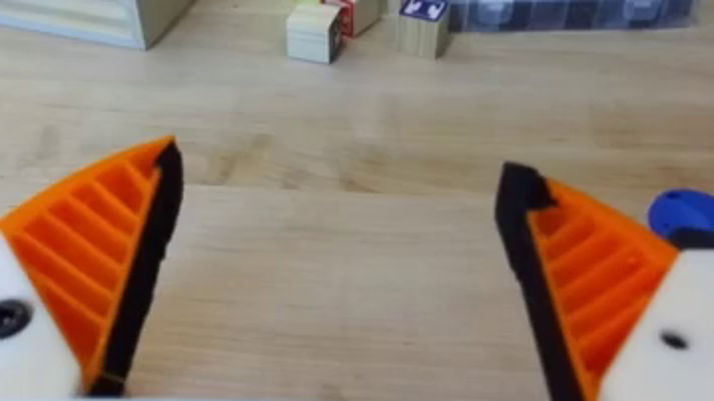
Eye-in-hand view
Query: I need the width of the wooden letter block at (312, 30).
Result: Around 3.6 centimetres.
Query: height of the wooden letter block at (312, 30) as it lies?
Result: Around 3.1 centimetres.
